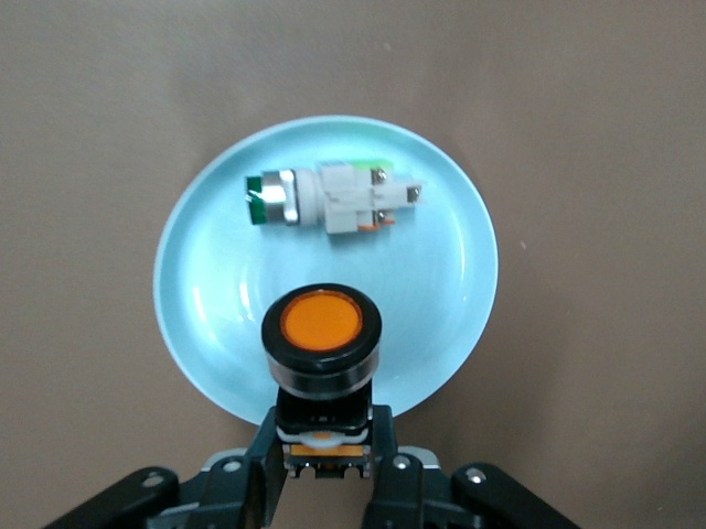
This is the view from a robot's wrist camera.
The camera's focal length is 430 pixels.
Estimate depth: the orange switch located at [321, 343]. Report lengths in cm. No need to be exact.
Around 12 centimeters.
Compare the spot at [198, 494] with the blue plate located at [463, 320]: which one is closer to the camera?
The spot at [198, 494] is closer.
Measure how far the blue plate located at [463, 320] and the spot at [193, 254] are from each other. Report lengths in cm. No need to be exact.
Roughly 16 centimeters in a straight line.
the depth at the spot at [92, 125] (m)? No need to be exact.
Close to 0.20 meters.
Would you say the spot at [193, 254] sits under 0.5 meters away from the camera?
yes
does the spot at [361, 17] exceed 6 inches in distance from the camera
yes
